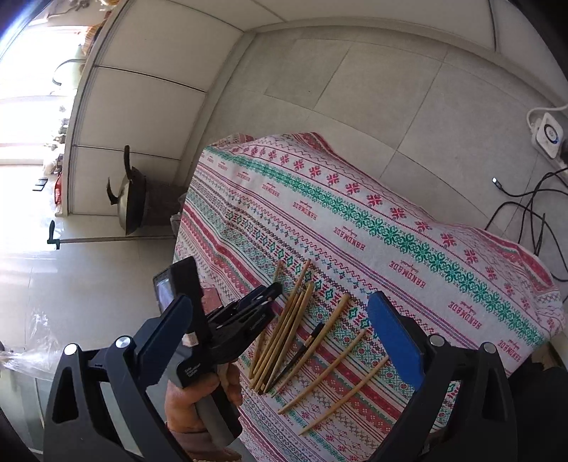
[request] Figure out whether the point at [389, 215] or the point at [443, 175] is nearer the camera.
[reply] The point at [389, 215].
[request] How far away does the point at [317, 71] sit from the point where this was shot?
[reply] 565 mm.
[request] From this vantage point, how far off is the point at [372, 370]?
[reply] 189 mm.
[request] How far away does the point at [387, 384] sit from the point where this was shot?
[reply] 177 mm.
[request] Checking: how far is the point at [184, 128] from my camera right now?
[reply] 998 mm.
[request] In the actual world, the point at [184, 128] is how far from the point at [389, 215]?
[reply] 1160 mm.
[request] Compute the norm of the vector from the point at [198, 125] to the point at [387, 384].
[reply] 1290 mm.
